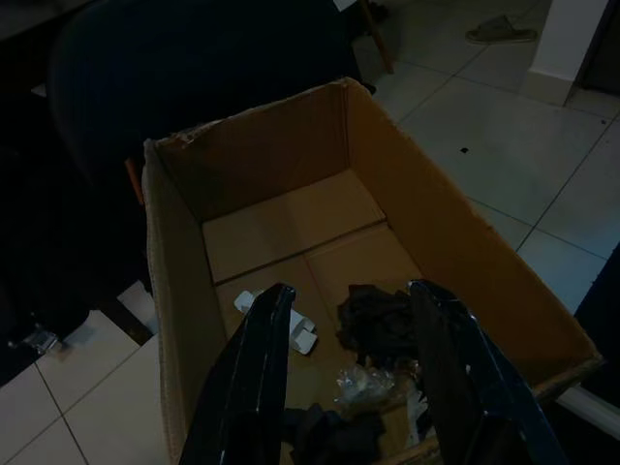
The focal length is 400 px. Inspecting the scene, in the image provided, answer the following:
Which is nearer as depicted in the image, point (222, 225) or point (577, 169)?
point (222, 225)

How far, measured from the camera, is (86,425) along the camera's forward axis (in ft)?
2.914

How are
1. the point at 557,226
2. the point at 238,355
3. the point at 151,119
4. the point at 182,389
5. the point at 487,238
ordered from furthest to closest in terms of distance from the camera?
the point at 557,226 → the point at 151,119 → the point at 487,238 → the point at 182,389 → the point at 238,355

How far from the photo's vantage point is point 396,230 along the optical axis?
57.9 centimetres

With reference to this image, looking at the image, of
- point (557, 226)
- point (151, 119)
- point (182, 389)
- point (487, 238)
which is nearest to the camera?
point (182, 389)

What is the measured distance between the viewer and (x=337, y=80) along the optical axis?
57.3 centimetres

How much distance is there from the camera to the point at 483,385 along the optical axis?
7.0 cm

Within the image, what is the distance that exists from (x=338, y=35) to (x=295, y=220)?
0.911 ft

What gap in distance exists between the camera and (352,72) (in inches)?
23.18

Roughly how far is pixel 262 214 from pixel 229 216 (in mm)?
56

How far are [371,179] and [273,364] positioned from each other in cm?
55.0

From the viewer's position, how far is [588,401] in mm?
786

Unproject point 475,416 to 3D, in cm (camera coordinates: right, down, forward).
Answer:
(2.7, 3.1, 6.9)

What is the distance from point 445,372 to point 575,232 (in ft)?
3.715

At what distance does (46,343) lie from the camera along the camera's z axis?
973 mm

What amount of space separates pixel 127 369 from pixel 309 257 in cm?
64.7

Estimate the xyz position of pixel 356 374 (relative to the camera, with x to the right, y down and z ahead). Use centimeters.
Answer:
(4.4, 15.3, 43.2)

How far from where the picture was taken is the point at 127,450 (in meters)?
0.841

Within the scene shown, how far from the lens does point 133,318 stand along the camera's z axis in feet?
3.044

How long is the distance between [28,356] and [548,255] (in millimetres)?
1342

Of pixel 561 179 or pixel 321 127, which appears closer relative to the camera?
pixel 321 127

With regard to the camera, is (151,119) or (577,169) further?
(577,169)

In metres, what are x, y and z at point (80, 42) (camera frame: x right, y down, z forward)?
(-0.284, -0.232, 0.478)
